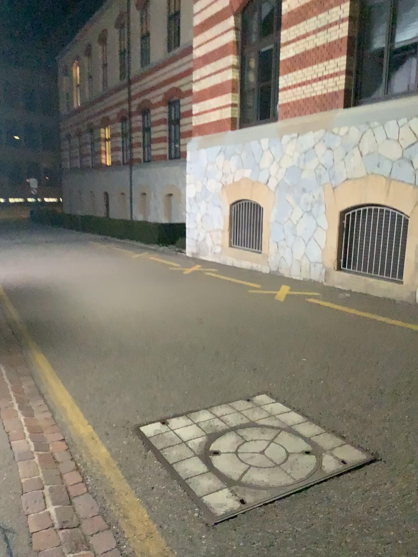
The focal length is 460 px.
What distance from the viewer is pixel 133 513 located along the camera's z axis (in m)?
2.23

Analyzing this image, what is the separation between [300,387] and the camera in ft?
12.1

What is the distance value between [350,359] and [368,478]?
187 centimetres

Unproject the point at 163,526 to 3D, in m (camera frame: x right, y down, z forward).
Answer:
(-0.21, 1.18, 2.15)

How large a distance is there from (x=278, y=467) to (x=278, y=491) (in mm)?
203

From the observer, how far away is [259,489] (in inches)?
93.9

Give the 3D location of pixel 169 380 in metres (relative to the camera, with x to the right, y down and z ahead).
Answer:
(-0.32, 0.91, 3.87)

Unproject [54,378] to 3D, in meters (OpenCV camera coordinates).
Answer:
(-1.31, 0.91, 3.94)

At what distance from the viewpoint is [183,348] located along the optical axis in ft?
15.3

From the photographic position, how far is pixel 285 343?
476cm

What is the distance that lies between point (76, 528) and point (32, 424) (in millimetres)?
1146

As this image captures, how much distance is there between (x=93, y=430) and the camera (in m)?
3.04

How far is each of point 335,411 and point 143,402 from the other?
1395 mm

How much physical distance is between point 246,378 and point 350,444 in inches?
47.8

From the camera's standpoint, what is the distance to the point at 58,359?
173 inches

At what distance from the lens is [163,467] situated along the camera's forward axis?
2.59 meters

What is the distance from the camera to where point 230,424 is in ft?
10.0
